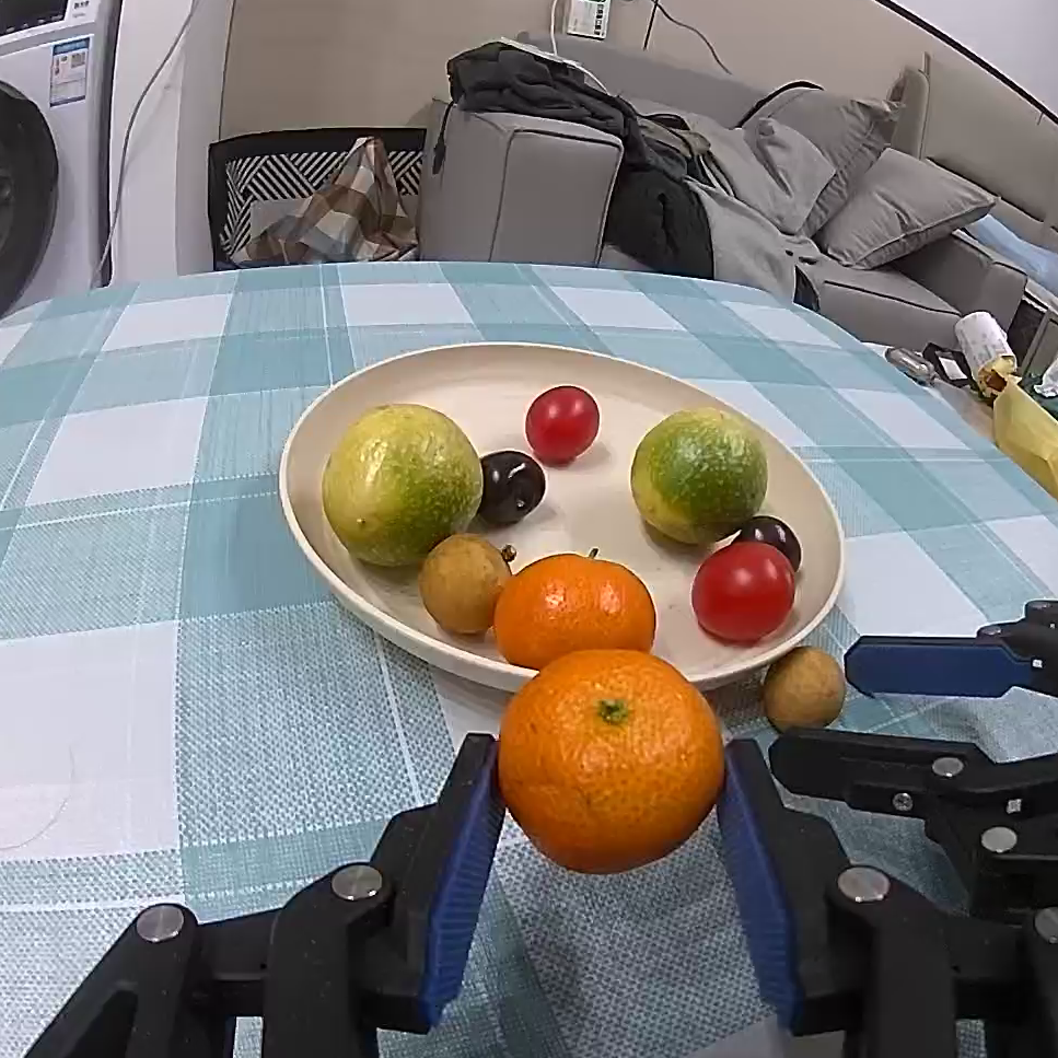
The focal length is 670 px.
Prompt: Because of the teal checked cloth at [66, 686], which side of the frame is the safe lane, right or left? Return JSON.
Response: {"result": "right"}

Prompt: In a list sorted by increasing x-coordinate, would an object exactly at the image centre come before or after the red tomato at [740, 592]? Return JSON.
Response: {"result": "before"}

